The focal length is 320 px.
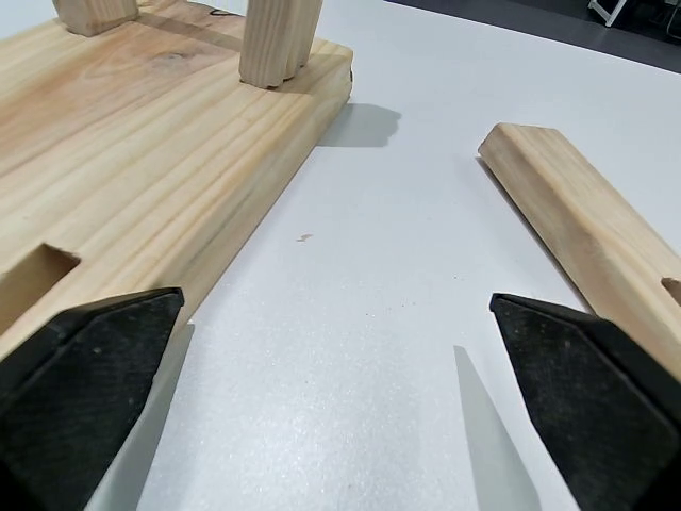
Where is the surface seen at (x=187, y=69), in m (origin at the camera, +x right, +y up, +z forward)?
(-0.078, 0.105, 0.166)

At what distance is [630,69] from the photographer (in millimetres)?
313

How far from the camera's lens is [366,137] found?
189 mm

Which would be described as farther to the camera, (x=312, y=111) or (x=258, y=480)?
(x=312, y=111)

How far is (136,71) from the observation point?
6.27 inches

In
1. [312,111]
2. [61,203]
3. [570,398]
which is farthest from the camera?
[312,111]

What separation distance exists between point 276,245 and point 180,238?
0.130 feet

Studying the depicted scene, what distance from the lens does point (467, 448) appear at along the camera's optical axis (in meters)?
0.097

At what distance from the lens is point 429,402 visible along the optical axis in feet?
0.341

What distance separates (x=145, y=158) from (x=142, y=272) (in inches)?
2.12

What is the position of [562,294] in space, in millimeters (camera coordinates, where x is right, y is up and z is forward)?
(96, -8, 139)

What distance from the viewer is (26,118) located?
12.7cm

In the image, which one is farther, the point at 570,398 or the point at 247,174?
the point at 247,174

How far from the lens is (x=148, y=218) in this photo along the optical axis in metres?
0.107

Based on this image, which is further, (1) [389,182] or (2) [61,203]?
(1) [389,182]

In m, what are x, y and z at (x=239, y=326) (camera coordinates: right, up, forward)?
(-0.035, -0.018, 0.112)

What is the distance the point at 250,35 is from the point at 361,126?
0.074 metres

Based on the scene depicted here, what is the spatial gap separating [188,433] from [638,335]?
0.515 ft

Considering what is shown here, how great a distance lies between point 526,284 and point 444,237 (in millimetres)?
40

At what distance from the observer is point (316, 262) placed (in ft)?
0.434

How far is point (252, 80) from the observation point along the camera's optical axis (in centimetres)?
16.2

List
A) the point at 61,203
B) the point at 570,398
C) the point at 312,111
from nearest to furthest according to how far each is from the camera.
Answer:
the point at 570,398 < the point at 61,203 < the point at 312,111

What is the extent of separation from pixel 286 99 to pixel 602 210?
15.6 cm
